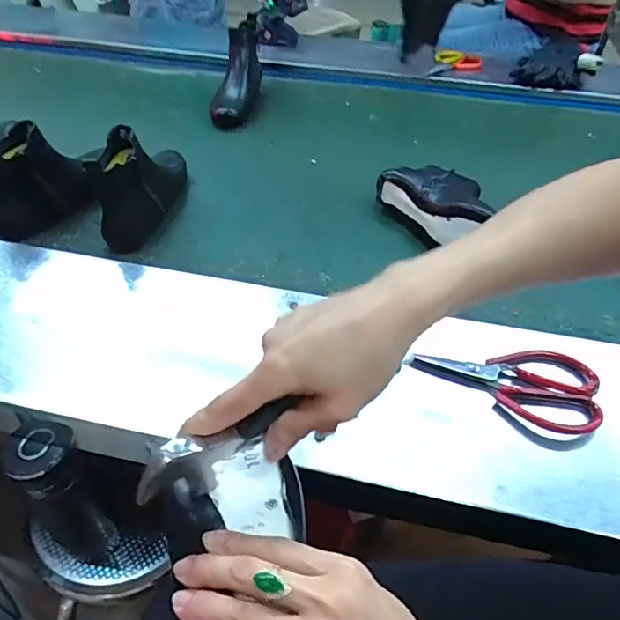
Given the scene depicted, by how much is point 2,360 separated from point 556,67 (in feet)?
3.831

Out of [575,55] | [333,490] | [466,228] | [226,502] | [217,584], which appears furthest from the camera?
[575,55]

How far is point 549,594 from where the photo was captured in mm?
428

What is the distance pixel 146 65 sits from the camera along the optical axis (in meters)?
1.218

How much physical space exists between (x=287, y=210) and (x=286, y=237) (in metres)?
0.066

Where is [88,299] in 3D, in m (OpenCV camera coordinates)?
(-0.276, -0.013, 0.632)

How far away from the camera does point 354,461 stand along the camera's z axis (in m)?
0.459

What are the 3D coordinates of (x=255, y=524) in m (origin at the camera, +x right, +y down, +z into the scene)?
(-0.033, 0.129, 0.305)

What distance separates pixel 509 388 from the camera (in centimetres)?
52.4

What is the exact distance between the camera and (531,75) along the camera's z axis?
3.700ft

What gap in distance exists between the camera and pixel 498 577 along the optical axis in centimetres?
43.7

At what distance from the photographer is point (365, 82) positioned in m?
1.157

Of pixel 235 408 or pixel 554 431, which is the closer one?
pixel 235 408

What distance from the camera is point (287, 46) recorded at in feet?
4.134

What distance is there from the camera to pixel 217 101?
100.7 cm

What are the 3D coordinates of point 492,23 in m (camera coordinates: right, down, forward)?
(0.495, -0.776, 1.375)

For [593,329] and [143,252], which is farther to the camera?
[143,252]

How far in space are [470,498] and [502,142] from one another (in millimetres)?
905

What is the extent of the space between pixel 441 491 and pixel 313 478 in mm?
115

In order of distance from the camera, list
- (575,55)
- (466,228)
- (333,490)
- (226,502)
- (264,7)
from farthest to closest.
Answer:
(264,7) → (575,55) → (466,228) → (333,490) → (226,502)

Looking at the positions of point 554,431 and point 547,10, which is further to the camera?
point 547,10

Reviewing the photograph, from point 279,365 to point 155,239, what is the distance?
1.798 feet

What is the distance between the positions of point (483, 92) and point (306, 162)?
0.515m
